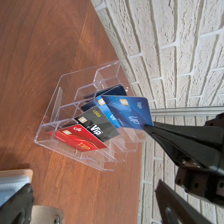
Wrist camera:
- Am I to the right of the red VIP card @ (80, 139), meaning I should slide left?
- Yes
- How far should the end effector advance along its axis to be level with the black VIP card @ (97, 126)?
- That'd be 9.3 cm.
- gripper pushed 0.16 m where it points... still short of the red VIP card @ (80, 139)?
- No
